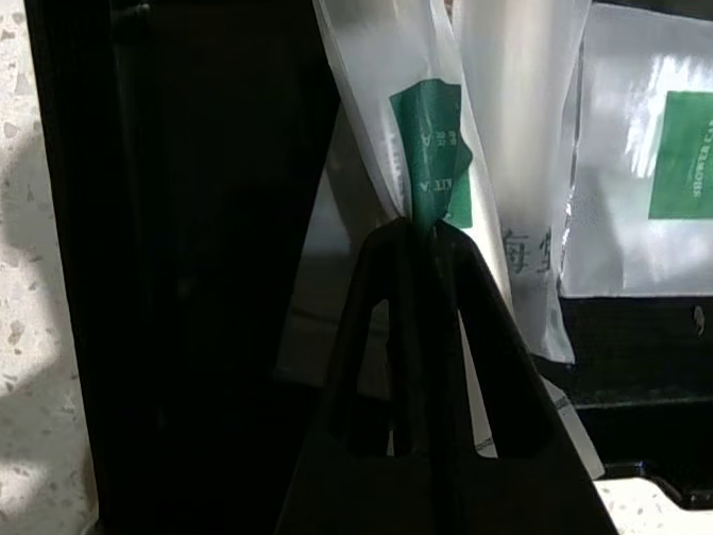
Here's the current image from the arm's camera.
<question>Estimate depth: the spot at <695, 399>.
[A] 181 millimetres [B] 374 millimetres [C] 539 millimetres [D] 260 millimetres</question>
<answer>[A] 181 millimetres</answer>
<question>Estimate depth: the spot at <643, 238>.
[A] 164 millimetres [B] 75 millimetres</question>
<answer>[A] 164 millimetres</answer>
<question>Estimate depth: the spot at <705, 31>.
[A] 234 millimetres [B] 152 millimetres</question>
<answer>[B] 152 millimetres</answer>
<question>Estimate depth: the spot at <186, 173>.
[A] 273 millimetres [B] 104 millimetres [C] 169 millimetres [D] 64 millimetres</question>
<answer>[C] 169 millimetres</answer>
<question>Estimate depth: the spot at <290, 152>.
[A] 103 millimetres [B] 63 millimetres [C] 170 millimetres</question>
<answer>[C] 170 millimetres</answer>
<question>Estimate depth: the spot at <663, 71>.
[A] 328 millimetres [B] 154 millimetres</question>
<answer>[B] 154 millimetres</answer>
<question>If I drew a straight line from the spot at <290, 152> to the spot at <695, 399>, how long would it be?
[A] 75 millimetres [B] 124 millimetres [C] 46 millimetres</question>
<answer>[B] 124 millimetres</answer>
